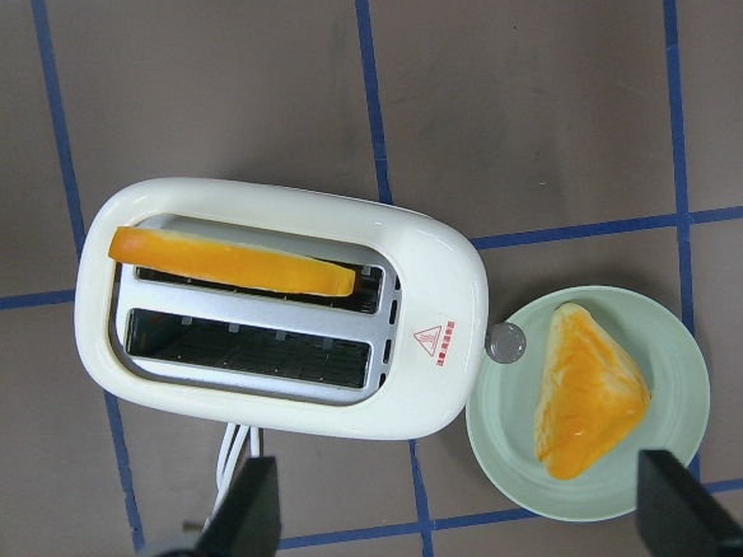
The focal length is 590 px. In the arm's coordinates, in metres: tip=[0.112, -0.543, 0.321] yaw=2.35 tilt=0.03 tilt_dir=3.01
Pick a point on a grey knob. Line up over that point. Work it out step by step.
Grey knob: pixel (505, 345)
Going straight down, the gripper lands at: (427, 338)
Gap right in the picture ≈ 0.046 m
Gap up in the picture ≈ -0.010 m
Picture right, in the arm's axes = (cos(yaw), sin(yaw)) = (cos(2.35), sin(2.35)) = (-0.703, 0.711)
Picture up, in the arm's axes = (-sin(yaw), cos(yaw)) = (-0.711, -0.703)
Move = gap right × picture right + gap up × picture up = 0.046 × (-0.703, 0.711) + (-0.010) × (-0.711, -0.703) = (-0.025, 0.040) m
New position = tip + move = (0.112, -0.543) + (-0.025, 0.040) = (0.087, -0.503) m
Length of the move = √((-0.025)² + 0.040²) = 0.047 m
Already lined up (within 0.02 m)? 0.047 ≥ 0.02, so no
